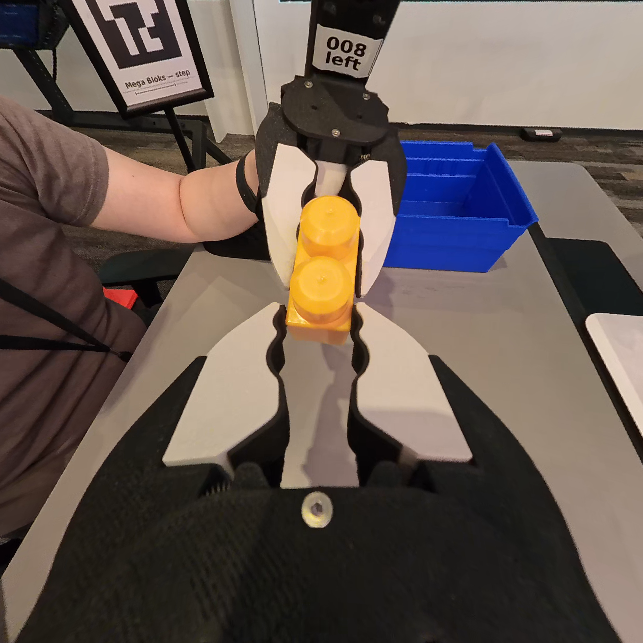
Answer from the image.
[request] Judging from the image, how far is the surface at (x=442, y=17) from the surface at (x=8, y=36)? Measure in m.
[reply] 2.452 m
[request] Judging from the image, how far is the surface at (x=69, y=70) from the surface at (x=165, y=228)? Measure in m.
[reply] 3.118 m
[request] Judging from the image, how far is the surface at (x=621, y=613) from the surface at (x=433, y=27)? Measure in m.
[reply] 2.961 m
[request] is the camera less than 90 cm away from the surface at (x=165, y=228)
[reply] Yes
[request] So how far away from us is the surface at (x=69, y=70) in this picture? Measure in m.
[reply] 2.157 m
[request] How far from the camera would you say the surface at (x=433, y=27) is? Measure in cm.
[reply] 193.7 cm
